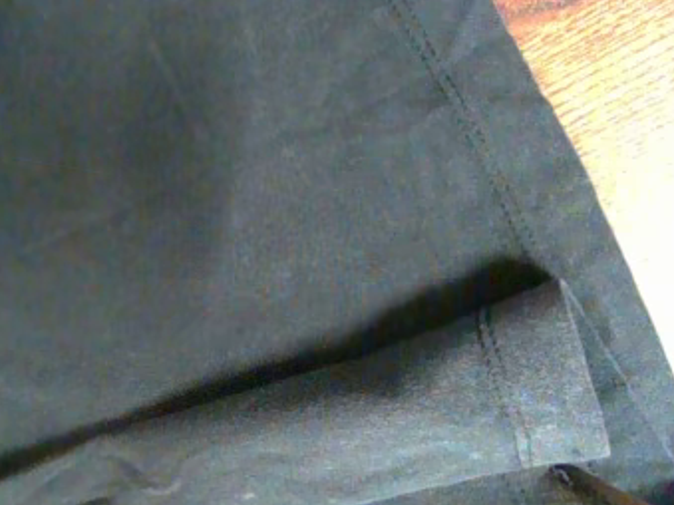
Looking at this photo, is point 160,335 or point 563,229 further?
point 160,335

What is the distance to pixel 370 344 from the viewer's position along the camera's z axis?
221mm

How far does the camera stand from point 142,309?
0.232m

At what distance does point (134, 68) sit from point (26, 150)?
0.178 ft

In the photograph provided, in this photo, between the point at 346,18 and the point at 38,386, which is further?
the point at 38,386

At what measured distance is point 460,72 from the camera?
0.654 feet

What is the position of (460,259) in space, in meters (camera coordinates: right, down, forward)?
(0.037, 0.002, 0.210)

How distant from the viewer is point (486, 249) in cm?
20.9

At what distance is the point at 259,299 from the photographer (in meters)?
0.224

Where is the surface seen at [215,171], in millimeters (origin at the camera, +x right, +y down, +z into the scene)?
(-42, -27, 217)

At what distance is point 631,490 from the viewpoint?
217mm

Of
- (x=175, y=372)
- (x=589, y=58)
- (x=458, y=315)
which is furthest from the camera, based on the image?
(x=175, y=372)

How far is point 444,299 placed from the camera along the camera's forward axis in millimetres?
214

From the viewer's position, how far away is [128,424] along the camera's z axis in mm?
244

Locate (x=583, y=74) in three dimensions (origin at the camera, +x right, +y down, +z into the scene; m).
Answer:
(0.068, -0.050, 0.195)

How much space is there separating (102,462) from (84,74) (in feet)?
0.499

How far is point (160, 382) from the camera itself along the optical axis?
0.237m

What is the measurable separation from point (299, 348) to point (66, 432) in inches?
4.25

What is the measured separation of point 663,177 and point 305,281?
108mm

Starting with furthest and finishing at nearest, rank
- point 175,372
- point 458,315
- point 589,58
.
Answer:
1. point 175,372
2. point 458,315
3. point 589,58

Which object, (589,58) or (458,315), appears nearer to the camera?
(589,58)

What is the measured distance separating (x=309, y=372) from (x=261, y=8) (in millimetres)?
122

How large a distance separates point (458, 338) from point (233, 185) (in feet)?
0.289
